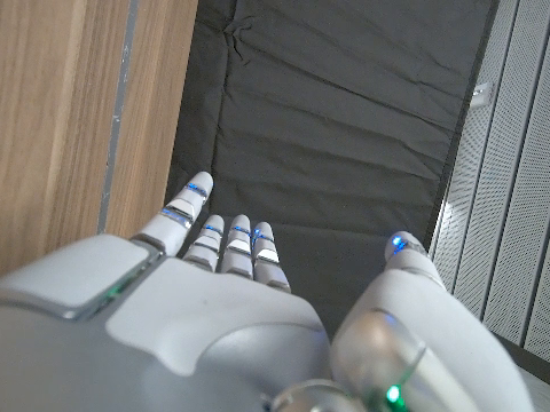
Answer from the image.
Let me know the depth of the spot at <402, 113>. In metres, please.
Roughly 0.757 metres from the viewpoint.
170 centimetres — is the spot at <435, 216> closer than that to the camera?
Yes
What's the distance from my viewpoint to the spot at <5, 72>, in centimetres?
Roughly 14.0 centimetres.
